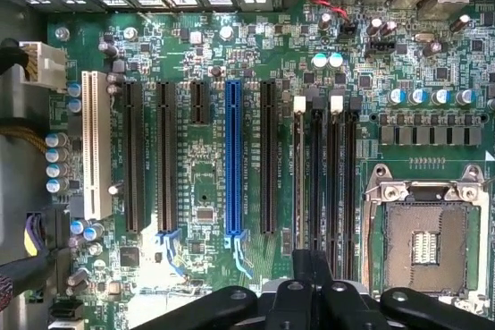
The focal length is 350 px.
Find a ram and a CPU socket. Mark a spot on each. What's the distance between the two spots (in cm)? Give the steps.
Ram: at (297, 175), depth ≈ 21.2 cm
CPU socket: at (425, 241), depth ≈ 21.2 cm
Offset across the image ≈ 8.7 cm
Depth offset = 21.2 - 21.2 = 0.0 cm
Distance = sqrt(offset across the image^2 + depth offset^2) = sqrt(8.7^2 + 0.0^2) = 8.7 cm
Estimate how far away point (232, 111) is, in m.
0.206
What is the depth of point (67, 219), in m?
0.212
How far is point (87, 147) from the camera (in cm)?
20.0
